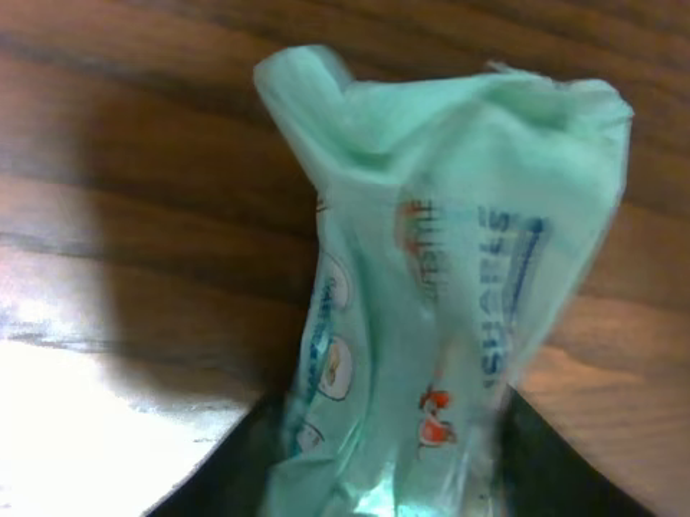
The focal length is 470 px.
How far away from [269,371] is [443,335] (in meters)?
0.039

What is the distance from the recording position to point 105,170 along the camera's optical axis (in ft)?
0.267

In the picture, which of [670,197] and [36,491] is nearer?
[36,491]

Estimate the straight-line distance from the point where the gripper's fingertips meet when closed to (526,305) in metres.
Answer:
0.042

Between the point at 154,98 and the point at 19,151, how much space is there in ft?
0.074

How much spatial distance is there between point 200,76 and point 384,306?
0.051m

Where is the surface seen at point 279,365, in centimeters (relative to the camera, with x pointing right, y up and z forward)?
(-1.4, -2.3, 10.1)

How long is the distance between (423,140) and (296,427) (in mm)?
60

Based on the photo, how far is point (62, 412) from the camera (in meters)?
0.092

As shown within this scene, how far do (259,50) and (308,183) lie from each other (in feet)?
0.081

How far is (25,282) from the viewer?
83 mm

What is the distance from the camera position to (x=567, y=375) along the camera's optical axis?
12.6cm

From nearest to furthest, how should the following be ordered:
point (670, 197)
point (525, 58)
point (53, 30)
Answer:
1. point (53, 30)
2. point (525, 58)
3. point (670, 197)

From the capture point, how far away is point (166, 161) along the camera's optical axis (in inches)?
3.28

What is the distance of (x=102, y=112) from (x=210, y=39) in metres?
0.021

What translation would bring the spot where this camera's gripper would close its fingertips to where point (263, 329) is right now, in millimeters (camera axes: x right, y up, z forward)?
(-23, 20, 3)

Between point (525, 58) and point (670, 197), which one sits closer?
point (525, 58)

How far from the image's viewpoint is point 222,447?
7.2 centimetres

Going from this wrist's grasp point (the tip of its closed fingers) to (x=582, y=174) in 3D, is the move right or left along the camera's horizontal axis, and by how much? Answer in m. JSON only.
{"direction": "right", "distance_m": 0.043}

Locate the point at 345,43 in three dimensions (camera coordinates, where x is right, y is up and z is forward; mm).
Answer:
(0, 39, 85)

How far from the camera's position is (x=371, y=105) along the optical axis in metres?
0.082

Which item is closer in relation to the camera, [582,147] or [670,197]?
[582,147]

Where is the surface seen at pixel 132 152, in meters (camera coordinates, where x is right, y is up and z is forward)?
(-0.036, 0.018, 0.082)

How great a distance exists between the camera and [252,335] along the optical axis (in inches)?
3.84

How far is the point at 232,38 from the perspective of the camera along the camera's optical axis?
8.0 centimetres

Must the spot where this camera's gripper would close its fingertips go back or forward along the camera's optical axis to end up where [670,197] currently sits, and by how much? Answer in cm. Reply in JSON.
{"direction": "forward", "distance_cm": 2.2}

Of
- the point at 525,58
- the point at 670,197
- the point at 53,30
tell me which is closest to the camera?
the point at 53,30
